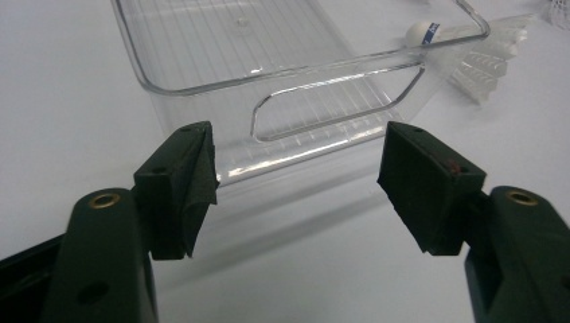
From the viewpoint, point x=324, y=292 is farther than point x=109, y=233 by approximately 3.3 inches.
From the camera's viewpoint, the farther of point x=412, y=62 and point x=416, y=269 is point x=416, y=269.
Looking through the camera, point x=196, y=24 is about 8.7 inches away.
